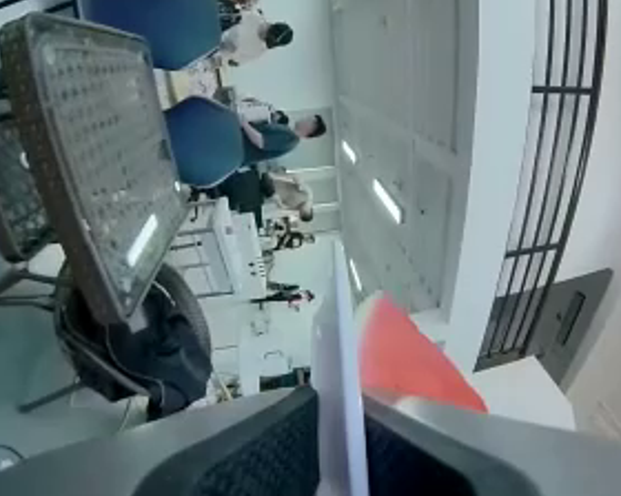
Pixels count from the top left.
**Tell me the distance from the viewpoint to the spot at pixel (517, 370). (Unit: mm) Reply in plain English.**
Looking through the camera, the spot at pixel (517, 370) is about 3521 millimetres away.

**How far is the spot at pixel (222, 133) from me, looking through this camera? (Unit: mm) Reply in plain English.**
The depth of the spot at pixel (222, 133) is 1582 millimetres.

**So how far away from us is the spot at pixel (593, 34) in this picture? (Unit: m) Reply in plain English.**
The range from the camera to the spot at pixel (593, 34) is 1.865 metres.

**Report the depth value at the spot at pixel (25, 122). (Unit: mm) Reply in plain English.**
The spot at pixel (25, 122) is at a depth of 452 millimetres.

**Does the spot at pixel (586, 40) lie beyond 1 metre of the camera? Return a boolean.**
True

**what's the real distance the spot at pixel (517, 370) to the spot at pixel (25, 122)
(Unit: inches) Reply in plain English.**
The real-world distance between the spot at pixel (517, 370) and the spot at pixel (25, 122) is approximately 180.5 inches.

